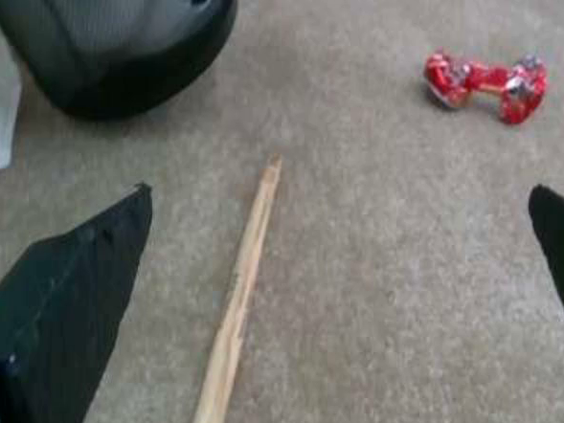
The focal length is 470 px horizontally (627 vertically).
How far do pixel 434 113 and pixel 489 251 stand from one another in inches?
6.59

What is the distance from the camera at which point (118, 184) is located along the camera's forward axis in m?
0.370

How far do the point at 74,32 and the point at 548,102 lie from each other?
0.529 metres

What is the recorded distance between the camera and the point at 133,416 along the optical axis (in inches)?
10.17

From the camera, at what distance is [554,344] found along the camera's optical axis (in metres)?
0.319

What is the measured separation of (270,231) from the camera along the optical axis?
1.178 feet

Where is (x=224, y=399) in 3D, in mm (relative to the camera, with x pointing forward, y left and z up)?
(263, 32, -79)

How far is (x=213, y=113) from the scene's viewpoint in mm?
446

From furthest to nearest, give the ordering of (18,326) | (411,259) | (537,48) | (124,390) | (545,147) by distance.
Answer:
(537,48)
(545,147)
(411,259)
(124,390)
(18,326)

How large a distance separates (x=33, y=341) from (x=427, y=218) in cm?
35.4

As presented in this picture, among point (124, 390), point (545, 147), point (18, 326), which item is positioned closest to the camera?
point (18, 326)

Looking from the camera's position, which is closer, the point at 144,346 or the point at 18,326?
the point at 18,326

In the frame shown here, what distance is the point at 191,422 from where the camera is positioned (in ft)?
0.854

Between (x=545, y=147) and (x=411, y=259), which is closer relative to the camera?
(x=411, y=259)

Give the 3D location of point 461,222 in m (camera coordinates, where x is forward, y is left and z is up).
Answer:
(0.391, -0.154, -0.007)

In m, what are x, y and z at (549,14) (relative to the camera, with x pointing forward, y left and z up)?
(0.761, -0.454, 0.251)

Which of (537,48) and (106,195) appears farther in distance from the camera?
(537,48)

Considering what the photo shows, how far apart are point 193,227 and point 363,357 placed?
143 millimetres

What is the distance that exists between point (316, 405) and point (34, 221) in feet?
0.718

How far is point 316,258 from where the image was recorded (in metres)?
0.345

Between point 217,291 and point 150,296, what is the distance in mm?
43

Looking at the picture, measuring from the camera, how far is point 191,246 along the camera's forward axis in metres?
0.337

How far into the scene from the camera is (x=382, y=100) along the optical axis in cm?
50.2
